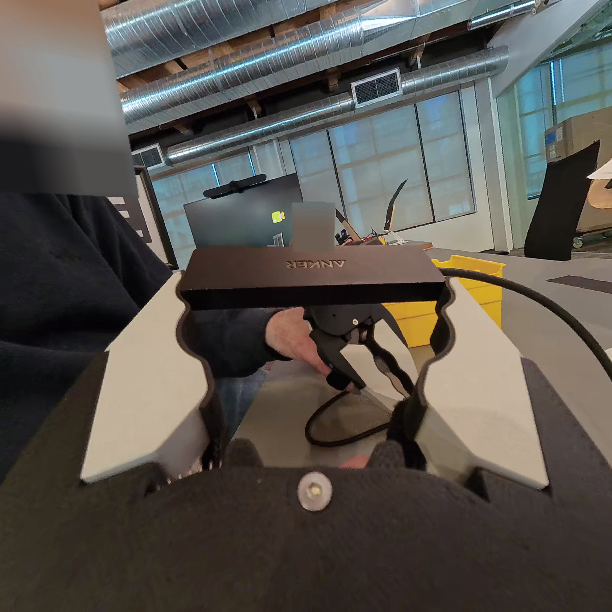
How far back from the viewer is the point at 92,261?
0.34 metres

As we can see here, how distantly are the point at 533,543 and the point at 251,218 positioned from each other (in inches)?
163.78

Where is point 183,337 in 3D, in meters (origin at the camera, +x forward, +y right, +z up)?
(0.092, -0.039, -0.010)

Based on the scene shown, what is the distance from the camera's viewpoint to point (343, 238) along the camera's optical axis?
2.46 meters

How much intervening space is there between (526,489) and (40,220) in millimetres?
425

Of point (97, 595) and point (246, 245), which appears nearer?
point (97, 595)

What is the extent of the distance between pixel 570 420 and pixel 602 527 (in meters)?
0.02

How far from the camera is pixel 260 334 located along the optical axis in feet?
1.21

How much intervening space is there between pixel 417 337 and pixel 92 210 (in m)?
0.48

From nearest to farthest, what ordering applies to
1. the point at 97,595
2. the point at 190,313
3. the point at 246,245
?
the point at 97,595 < the point at 190,313 < the point at 246,245

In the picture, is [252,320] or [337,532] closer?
[337,532]

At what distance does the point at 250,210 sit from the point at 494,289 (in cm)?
389.5

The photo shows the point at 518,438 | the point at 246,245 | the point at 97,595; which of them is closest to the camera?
the point at 97,595

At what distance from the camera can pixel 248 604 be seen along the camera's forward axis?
0.131 feet

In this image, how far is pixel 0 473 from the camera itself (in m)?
0.20

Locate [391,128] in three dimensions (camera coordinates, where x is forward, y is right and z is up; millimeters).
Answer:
(4769, 1471, 3084)

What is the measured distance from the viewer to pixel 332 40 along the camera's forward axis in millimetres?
2733

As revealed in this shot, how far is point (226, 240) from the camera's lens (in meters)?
4.03

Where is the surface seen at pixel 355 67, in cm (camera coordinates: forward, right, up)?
(374.0, 67.8, 325.9)

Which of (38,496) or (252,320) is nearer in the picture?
(38,496)

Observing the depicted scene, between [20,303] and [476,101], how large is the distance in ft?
20.12

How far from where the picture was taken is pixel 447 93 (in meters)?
4.53

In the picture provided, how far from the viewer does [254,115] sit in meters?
4.57
